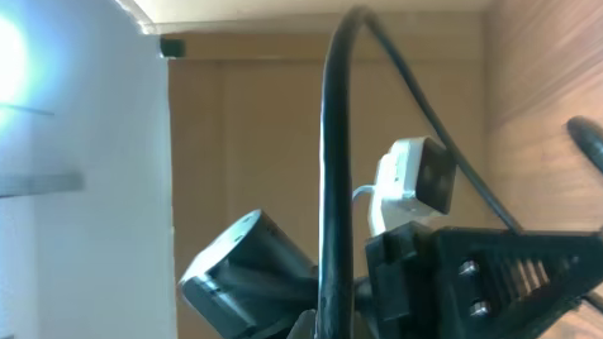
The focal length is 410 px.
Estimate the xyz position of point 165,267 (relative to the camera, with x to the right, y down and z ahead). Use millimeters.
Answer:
(-760, 554, 2361)

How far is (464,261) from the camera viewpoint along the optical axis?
201 millimetres

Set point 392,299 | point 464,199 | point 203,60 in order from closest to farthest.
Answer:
point 392,299, point 464,199, point 203,60

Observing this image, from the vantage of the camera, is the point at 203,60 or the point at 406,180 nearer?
the point at 406,180

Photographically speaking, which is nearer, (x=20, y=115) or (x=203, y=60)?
(x=203, y=60)

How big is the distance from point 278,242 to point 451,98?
2.552 ft

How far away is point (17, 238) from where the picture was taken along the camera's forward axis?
2.217 meters

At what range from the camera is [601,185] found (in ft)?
1.608

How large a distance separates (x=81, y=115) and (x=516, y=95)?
7.604 ft

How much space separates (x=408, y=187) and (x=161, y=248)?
2326 millimetres

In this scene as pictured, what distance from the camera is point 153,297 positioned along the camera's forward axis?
2.362m

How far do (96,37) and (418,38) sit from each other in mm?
2078

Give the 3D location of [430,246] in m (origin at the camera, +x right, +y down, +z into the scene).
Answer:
(0.067, 0.040, 0.209)

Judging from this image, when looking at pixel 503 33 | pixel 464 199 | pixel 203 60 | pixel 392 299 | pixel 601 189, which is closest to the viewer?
pixel 392 299

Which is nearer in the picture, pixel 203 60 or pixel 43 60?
pixel 203 60

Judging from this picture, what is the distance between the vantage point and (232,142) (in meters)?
0.980

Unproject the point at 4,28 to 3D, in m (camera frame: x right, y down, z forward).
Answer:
(-1.461, -0.697, 2.155)

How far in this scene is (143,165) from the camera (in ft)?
7.790

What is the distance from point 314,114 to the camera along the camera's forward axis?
0.950m

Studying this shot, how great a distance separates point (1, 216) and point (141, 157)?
687 millimetres

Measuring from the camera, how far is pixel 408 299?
193 mm

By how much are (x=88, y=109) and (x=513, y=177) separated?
2.306 meters

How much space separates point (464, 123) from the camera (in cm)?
90.6
